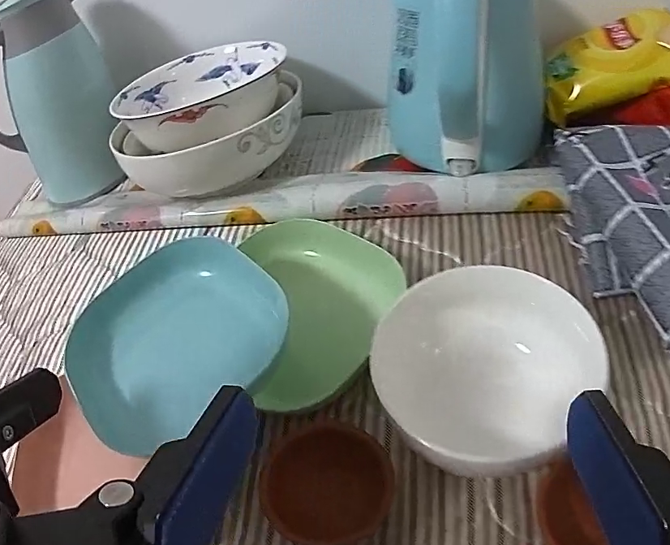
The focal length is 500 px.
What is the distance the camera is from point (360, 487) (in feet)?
0.829

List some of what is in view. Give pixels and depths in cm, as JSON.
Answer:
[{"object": "white bowl", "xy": [491, 361], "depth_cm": 28.4}, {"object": "blue kettle", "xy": [467, 59], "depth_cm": 29.3}, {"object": "blue thermos jug", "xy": [52, 101], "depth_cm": 43.3}]

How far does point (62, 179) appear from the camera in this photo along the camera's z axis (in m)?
0.490

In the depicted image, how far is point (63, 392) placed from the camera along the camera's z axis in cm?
32.1

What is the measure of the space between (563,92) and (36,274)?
0.540 m

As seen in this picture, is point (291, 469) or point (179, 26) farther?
point (179, 26)

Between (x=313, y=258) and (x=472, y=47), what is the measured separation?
0.625 feet

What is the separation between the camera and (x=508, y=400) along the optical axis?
26.8cm

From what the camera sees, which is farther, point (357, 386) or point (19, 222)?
point (19, 222)

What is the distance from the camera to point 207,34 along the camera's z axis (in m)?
0.503

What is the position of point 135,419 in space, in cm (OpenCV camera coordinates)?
(-12.4, 8.8, 27.9)

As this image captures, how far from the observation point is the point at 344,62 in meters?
0.514

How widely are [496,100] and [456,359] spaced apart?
211 mm

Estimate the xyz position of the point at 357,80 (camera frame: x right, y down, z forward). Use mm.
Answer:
(20, -213, 527)

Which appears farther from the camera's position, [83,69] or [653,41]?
[83,69]

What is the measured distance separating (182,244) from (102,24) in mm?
360

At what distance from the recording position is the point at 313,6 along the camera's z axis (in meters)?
0.471

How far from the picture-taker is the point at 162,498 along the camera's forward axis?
0.257ft
